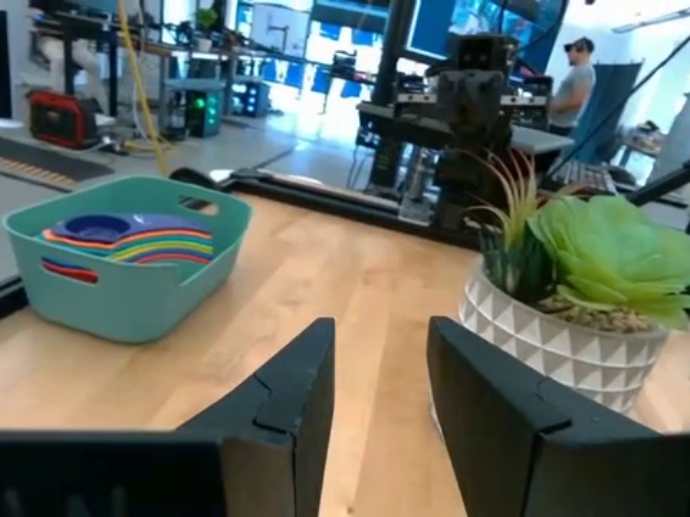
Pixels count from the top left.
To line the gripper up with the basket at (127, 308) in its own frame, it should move 16.9 centimeters to the left and 9.3 centimeters down.
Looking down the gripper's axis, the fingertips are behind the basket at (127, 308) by 21.6 centimeters.
